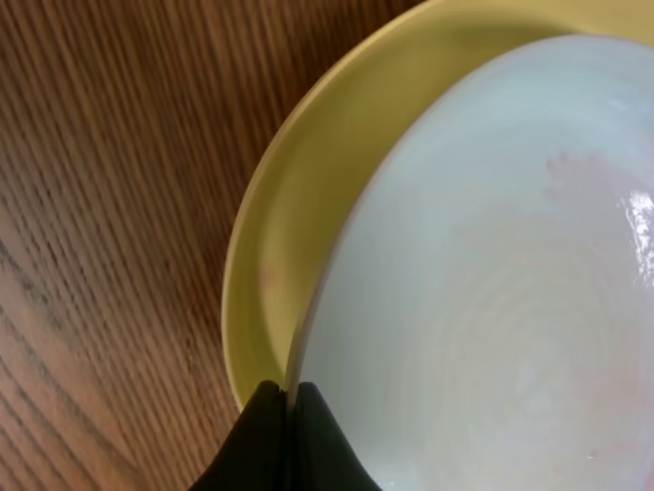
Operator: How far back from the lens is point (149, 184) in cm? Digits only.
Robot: 13.3
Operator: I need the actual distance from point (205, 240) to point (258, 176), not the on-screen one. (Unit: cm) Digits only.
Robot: 2.8
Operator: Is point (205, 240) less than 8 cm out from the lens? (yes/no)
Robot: No.
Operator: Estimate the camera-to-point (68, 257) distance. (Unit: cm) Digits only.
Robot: 13.2
